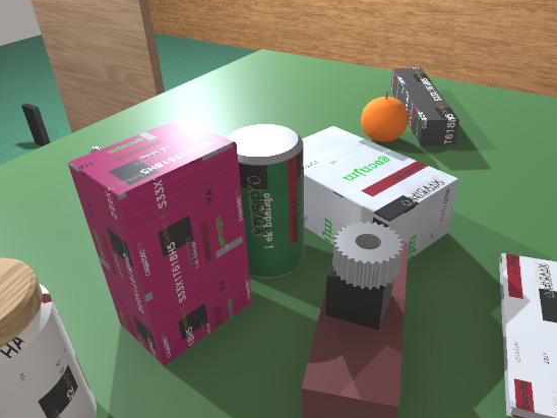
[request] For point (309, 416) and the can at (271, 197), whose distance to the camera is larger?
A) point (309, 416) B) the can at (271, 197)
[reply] B)
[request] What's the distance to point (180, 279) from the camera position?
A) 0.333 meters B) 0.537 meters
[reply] A)
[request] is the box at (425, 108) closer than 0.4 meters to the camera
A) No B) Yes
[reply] A)
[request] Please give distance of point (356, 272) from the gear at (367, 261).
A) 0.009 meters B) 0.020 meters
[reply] A)
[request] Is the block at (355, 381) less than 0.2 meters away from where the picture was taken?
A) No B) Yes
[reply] A)
